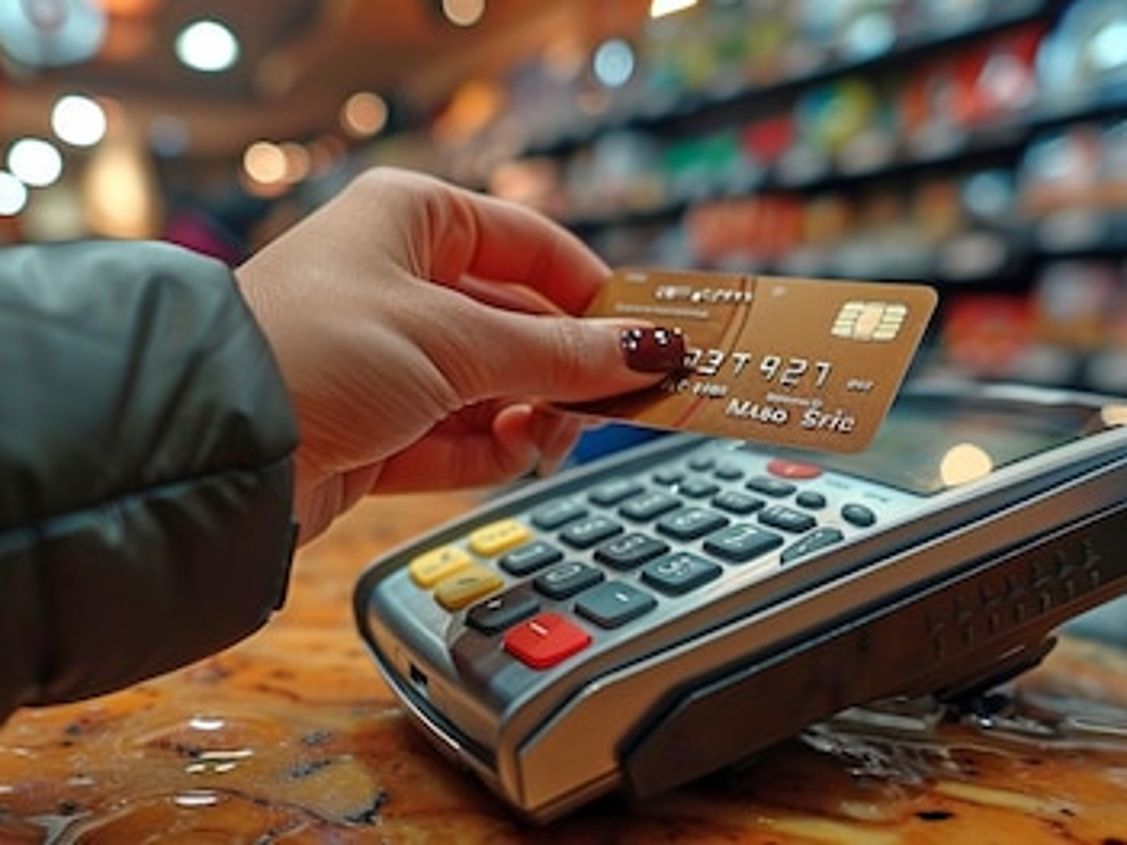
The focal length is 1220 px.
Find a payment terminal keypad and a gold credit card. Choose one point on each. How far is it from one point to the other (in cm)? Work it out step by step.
Payment terminal keypad: pixel (630, 551), depth ≈ 24.9 cm
Gold credit card: pixel (772, 355), depth ≈ 26.2 cm
Gap in the image plane ≈ 5.1 cm
Depth gap = 26.2 - 24.9 = 1.3 cm
Straight-line distance = sqrt(gap in the image plane^2 + depth gap^2) = sqrt(5.1^2 + 1.3^2) = 5.3 cm
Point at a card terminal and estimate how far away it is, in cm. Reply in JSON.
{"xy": [785, 583], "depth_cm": 21.9}
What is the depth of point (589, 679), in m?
0.205
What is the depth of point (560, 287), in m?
0.328
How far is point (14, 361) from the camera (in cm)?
18.6
